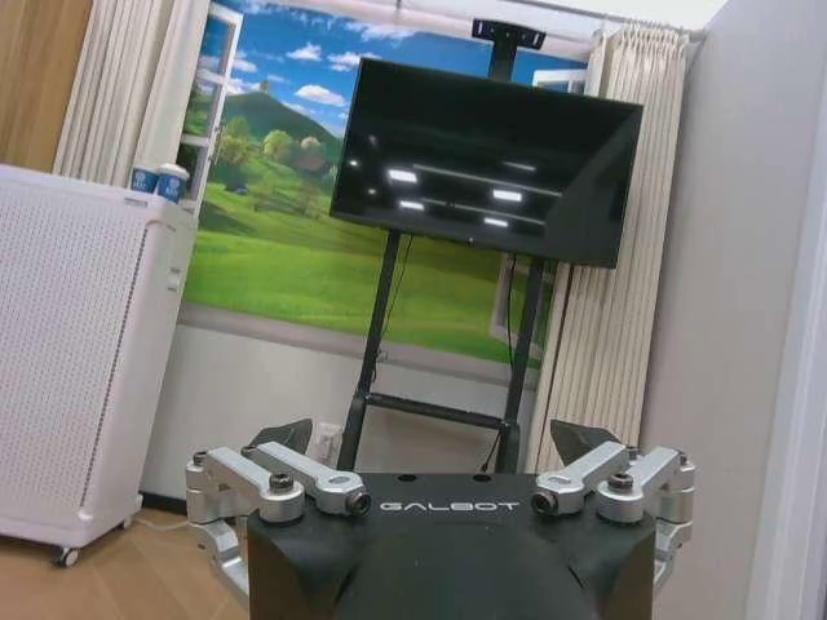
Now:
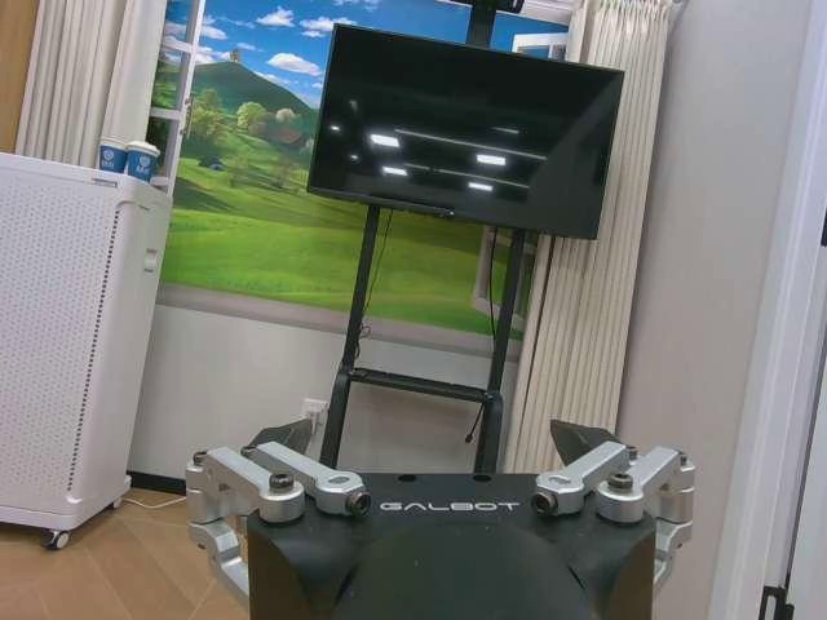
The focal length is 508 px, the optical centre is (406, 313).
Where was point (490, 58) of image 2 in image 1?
[511, 93]
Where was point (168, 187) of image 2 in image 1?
[195, 210]
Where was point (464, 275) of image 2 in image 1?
[482, 303]
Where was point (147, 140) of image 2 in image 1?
[178, 163]
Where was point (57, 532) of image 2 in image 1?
[67, 549]
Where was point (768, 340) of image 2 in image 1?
[795, 370]
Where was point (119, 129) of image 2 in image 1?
[151, 154]
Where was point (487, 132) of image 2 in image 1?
[505, 167]
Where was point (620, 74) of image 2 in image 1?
[639, 108]
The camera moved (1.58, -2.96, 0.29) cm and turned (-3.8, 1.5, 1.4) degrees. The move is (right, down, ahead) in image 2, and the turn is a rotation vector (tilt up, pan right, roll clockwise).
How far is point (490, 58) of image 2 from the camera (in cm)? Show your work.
Same point in image 1: (511, 93)
Lens distortion: small
Corrected for the turn = (511, 93) rotated by (3.8, -1.5, -1.4) degrees = (494, 51)
Shift in y = 51 - 58 = -7 px, too small to triangulate
Estimated depth ≈ 163.9 cm
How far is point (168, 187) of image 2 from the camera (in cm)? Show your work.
Same point in image 1: (195, 210)
Lens distortion: small
Corrected for the turn = (195, 210) rotated by (3.8, -1.5, -1.4) degrees = (173, 179)
Shift in y = 179 - 187 = -8 px, too small to triangulate
Estimated depth ≈ 187.9 cm
